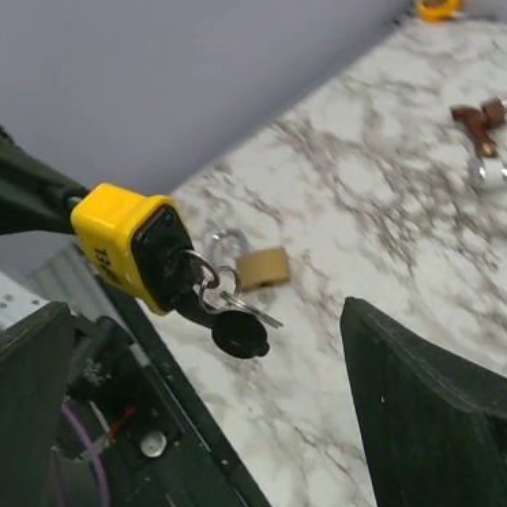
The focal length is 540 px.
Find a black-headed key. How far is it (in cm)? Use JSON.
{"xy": [239, 331], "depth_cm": 21.0}
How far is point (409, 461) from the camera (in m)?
0.093
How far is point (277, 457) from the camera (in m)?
0.559
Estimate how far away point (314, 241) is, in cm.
70.9
